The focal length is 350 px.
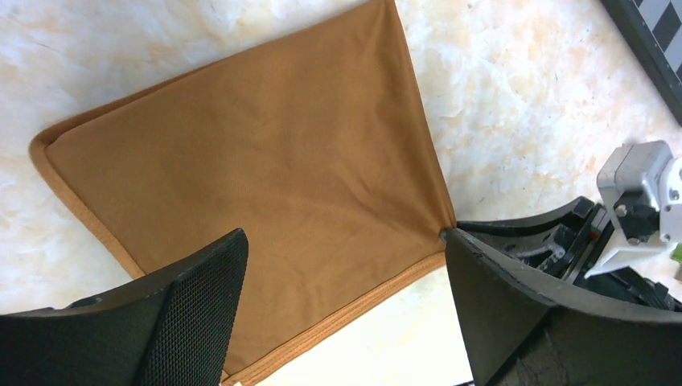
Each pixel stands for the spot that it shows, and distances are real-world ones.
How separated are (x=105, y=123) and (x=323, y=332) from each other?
0.235 meters

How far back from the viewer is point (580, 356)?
63 millimetres

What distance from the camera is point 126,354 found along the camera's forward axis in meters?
0.067

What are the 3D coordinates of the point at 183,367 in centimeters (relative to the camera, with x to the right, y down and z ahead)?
(-4.3, 4.6, 9.0)

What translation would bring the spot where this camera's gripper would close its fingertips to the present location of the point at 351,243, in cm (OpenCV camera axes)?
(0.4, 2.4, 15.0)

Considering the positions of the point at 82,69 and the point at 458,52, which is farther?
the point at 458,52

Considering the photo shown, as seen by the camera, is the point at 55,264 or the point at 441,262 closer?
the point at 55,264

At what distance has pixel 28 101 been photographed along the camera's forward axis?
0.192 m

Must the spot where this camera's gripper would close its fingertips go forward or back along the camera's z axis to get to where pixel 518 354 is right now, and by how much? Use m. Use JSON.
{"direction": "back", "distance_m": 0.064}

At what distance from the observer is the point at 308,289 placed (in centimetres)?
29.5

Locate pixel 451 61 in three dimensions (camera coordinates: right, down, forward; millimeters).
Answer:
(89, -111, 293)

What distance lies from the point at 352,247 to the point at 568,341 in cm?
23.8

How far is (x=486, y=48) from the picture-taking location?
0.995ft

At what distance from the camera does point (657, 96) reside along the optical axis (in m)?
0.419

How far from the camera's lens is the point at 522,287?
85 millimetres

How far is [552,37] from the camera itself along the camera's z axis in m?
0.330

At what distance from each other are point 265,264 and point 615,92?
16.52 inches

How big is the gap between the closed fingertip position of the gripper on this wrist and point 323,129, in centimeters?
13.3

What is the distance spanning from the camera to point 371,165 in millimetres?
285

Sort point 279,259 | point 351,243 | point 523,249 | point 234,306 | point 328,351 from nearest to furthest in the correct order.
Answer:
point 234,306 → point 523,249 → point 279,259 → point 351,243 → point 328,351

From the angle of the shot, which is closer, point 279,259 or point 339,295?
point 279,259

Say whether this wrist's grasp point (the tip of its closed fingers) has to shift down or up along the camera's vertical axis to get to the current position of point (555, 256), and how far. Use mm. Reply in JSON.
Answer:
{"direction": "down", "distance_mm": 22}

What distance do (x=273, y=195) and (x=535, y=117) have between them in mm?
271

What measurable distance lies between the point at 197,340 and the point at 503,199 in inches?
13.26

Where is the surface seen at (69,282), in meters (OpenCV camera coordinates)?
(-0.180, 0.058, 0.223)

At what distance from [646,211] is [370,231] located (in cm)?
18.6

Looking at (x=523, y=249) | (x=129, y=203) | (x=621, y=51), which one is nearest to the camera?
(x=129, y=203)
